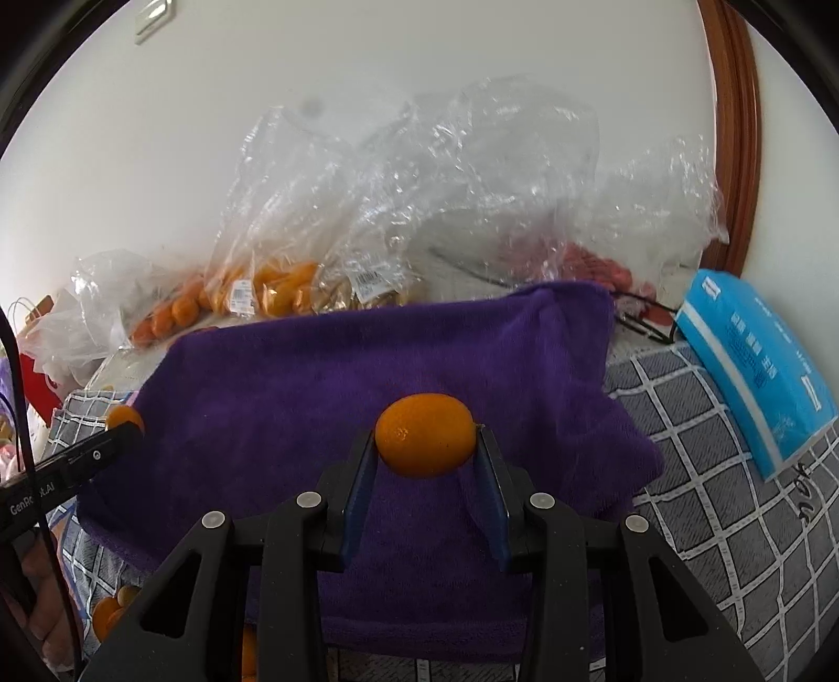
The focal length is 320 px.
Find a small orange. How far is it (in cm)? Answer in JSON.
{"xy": [426, 434], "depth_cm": 10.3}
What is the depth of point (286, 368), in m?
0.241
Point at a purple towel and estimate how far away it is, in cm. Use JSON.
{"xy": [246, 413], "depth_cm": 21.2}
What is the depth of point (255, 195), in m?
0.277
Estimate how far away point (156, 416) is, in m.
0.195
